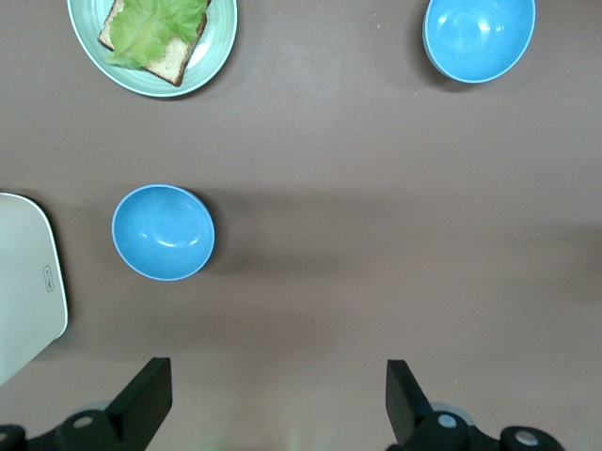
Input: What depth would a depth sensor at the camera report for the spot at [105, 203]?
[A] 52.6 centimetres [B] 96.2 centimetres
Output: [A] 52.6 centimetres
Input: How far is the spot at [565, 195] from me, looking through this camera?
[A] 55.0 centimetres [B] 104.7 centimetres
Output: [A] 55.0 centimetres
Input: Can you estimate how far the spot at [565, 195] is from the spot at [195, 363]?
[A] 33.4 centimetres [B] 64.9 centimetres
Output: [B] 64.9 centimetres
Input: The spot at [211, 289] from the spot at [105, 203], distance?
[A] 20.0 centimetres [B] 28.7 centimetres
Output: [A] 20.0 centimetres
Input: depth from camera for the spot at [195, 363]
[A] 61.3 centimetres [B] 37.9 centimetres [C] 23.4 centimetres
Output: [A] 61.3 centimetres
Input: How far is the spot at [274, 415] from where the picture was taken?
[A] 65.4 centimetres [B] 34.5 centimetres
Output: [A] 65.4 centimetres
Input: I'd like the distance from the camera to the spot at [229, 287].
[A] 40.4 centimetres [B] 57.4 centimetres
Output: [B] 57.4 centimetres
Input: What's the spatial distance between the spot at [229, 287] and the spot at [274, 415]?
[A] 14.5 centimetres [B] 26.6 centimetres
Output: [B] 26.6 centimetres
